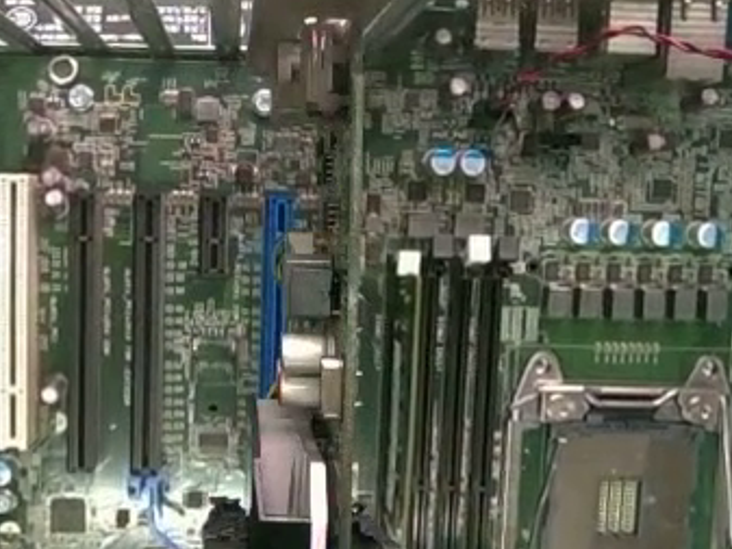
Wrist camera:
(1) How far back from the lens is the motherboard located at (600, 283)? Answer in a sentence.
Solution: It's roughly 29.0 centimetres from the lens.
(2) Could you tell me how far apart the motherboard located at (600, 283) and the bare CPU socket located at (626, 493) really are? Tell me briefly.
Solution: Just about 7.1 centimetres.
(3) Q: distance between pixel (709, 324) and pixel (383, 157)? Tell me briefly.
Solution: Looks like 12.1 centimetres.
(4) How far are pixel (142, 287) and pixel (16, 343) from each other? Tell me briefly.
Solution: Estimated: 4.3 centimetres.
(5) What distance separates pixel (16, 343) from the camera? Tell me briefly.
Solution: 25.2 centimetres or so.
